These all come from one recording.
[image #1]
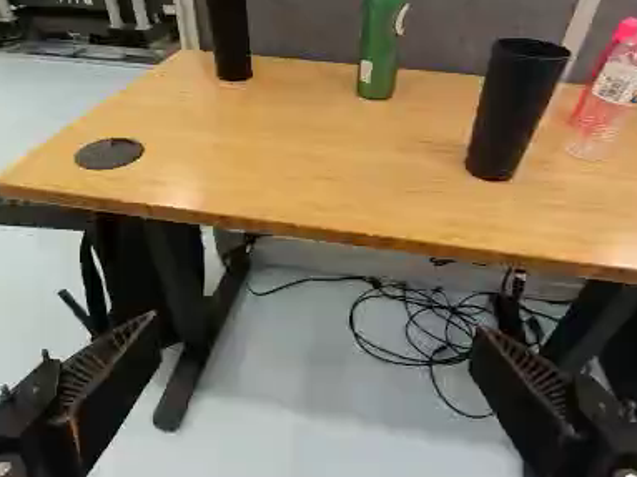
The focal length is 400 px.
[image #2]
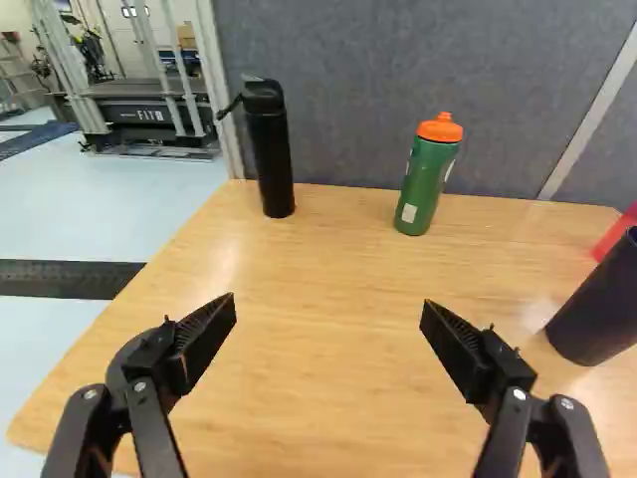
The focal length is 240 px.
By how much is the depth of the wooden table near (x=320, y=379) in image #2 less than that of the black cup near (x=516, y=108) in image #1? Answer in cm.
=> 18.8 cm
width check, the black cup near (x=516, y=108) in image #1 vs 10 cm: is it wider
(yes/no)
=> no
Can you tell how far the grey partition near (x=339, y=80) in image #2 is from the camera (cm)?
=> 50.0 cm
